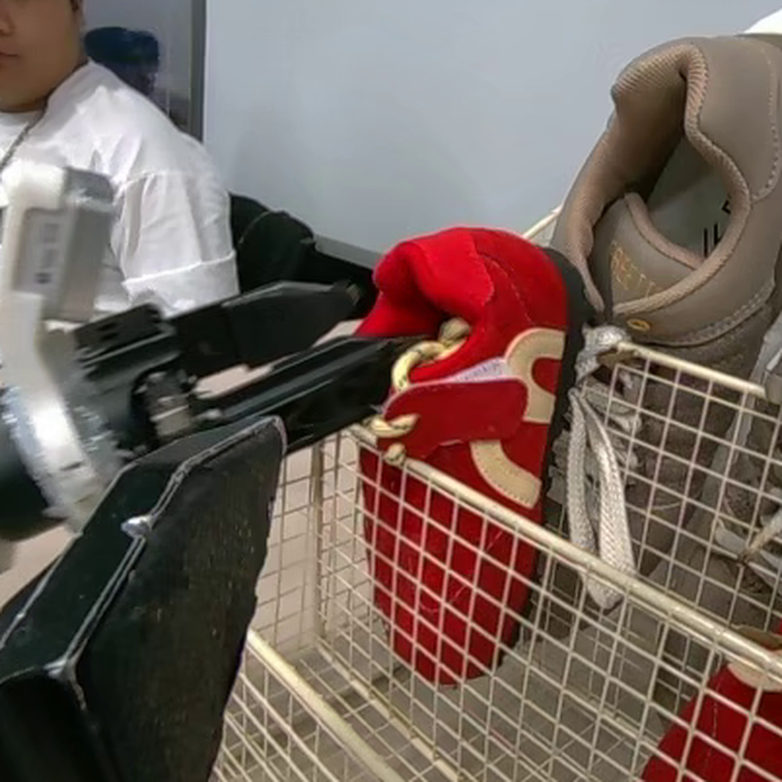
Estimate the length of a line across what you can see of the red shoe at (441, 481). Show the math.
Physical span ≈ 15.4 cm
Edge pixels: (406, 661), (491, 229)
Span in pixels = √((491 − 406)² + (661 − 229)²) = 440 px
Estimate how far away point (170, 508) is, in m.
0.070
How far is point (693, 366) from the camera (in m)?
0.256
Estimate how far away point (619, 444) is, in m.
0.274
